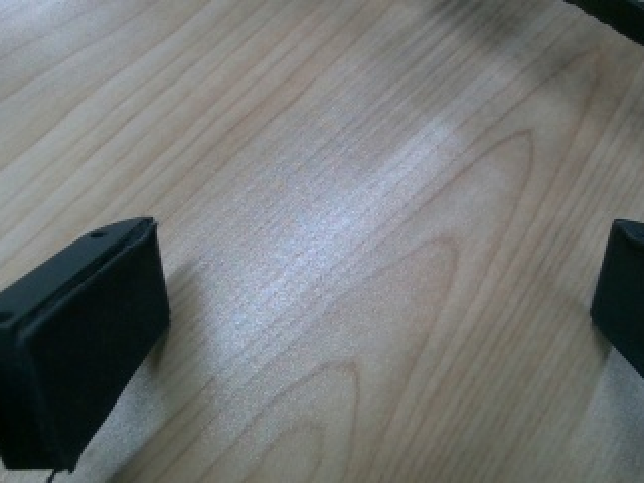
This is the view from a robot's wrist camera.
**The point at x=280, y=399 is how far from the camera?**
About 118 millimetres.

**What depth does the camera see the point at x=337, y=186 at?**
About 140 millimetres.

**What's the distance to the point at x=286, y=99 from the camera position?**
About 151 millimetres.

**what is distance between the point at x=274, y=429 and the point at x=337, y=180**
About 75 millimetres.

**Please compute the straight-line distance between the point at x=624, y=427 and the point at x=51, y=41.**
About 222 millimetres.

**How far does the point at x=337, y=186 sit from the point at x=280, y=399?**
About 66 millimetres.

